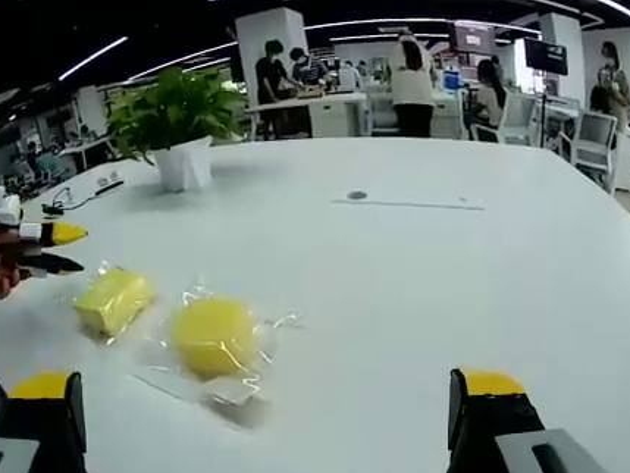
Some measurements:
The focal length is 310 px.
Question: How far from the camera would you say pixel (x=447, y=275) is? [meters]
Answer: 0.361 metres.

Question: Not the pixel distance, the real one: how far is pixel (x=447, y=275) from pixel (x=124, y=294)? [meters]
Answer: 0.396 metres.

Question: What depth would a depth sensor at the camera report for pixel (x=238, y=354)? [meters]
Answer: 0.253 metres.

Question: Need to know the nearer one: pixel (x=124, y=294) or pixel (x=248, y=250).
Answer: Pixel (x=124, y=294).

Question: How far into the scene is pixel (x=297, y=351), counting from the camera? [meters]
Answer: 0.282 metres.

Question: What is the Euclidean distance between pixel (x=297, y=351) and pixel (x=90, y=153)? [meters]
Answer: 5.775 metres.

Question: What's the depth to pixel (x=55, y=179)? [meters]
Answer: 4.016 metres.

